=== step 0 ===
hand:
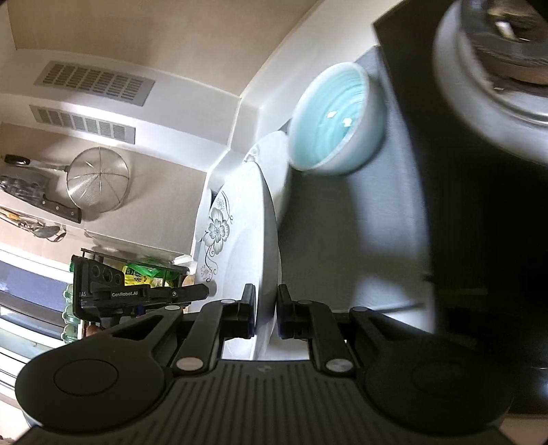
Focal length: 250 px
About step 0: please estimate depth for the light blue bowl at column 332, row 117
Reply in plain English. Relative to the camera, the light blue bowl at column 332, row 117 sits at a depth of 25.7 centimetres.
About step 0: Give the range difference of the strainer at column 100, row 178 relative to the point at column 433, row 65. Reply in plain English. The offset in depth of the strainer at column 100, row 178 relative to the point at column 433, row 65 is 31.7 centimetres.
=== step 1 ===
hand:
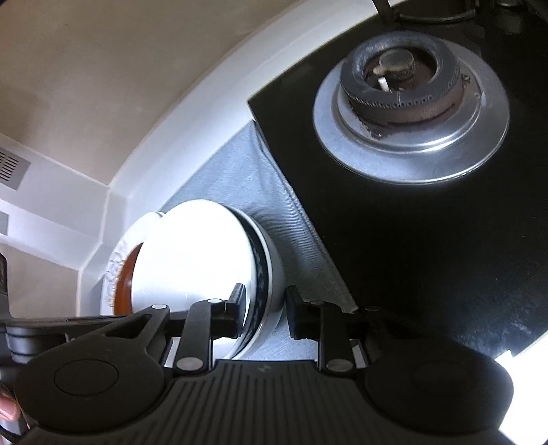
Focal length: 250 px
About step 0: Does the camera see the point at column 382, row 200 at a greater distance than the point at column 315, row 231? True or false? false
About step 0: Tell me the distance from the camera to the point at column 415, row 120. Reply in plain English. The distance from the camera to the point at column 415, row 120 is 17.3 centimetres.
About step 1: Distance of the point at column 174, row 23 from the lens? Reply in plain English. From where the picture was taken, the point at column 174, row 23 is about 28.1 centimetres away.
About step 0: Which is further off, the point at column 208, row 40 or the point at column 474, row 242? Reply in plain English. Checking the point at column 208, row 40 against the point at column 474, row 242, the farther from the camera turns out to be the point at column 208, row 40.
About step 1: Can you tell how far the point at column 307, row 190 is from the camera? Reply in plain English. The point at column 307, row 190 sits 22.6 centimetres from the camera.
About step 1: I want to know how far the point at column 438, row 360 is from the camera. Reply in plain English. The camera sees the point at column 438, row 360 at a depth of 5.0 centimetres.
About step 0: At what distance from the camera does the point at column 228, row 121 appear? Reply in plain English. The z-distance from the camera to the point at column 228, row 121 is 53.5 centimetres.
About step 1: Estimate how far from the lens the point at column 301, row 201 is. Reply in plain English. The point at column 301, row 201 lies at roughly 22.5 centimetres from the camera.
